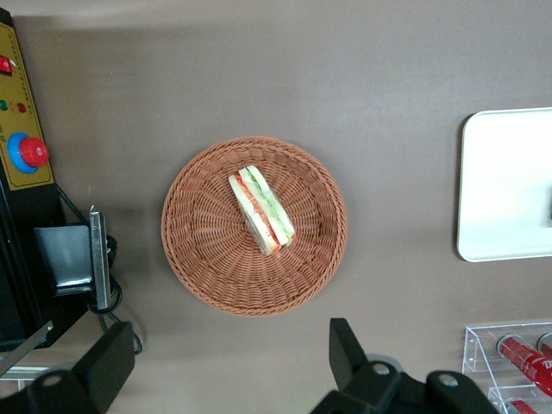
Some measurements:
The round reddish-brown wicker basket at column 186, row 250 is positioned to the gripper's left.
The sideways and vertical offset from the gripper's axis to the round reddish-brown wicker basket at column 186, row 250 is 5.4in left and 3.0in down.
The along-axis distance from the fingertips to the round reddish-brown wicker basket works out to 15.2in.
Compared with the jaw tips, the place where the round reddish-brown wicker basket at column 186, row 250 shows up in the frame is higher.
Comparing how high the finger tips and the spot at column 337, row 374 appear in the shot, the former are higher.
